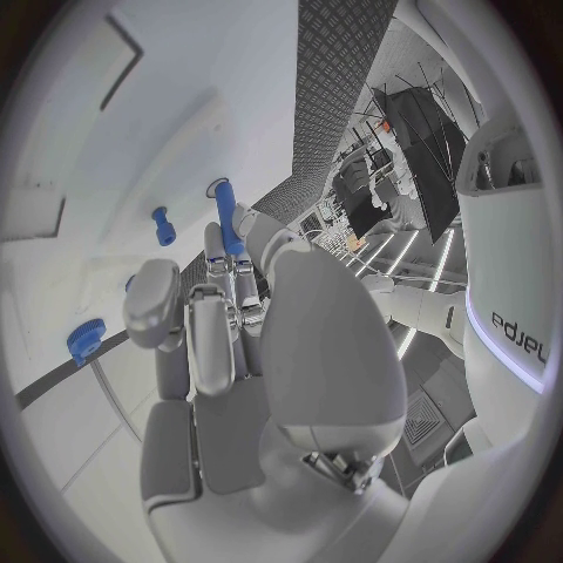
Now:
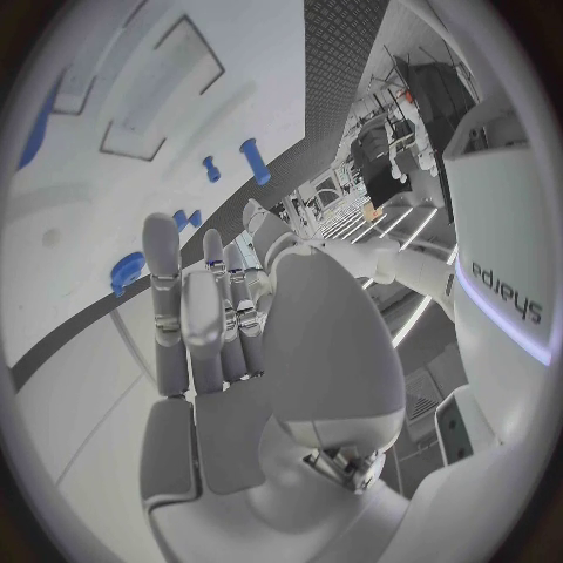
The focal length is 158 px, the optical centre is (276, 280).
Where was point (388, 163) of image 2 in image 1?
[369, 193]
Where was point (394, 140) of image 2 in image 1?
[374, 170]
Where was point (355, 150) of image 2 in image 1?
[337, 184]
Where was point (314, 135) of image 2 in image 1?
[302, 172]
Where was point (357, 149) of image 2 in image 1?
[338, 183]
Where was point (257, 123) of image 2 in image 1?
[229, 156]
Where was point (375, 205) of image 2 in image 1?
[358, 235]
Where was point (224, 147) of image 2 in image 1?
[183, 192]
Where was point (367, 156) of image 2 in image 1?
[349, 189]
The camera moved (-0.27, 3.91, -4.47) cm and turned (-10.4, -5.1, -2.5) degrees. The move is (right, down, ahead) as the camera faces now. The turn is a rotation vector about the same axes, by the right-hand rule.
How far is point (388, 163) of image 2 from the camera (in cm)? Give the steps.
Match in image 1: (369, 193)
Lens distortion: too large to triangulate
Depth by eye ~ 215.9 cm
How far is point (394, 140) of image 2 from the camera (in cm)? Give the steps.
Match in image 1: (374, 170)
Lens distortion: too large to triangulate
Depth by eye ~ 146.9 cm
